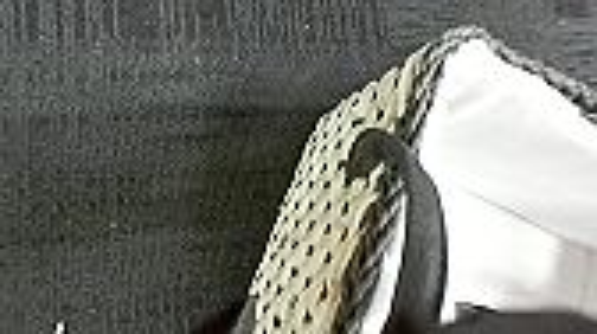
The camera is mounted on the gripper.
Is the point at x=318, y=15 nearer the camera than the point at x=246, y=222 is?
No.
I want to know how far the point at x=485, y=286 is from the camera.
Around 34.6 centimeters.
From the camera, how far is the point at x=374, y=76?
Around 35.8 centimeters.
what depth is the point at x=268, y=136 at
Around 31.4 centimeters.
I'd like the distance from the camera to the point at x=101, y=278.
Around 25.9 centimeters.
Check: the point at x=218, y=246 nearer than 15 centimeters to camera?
No.
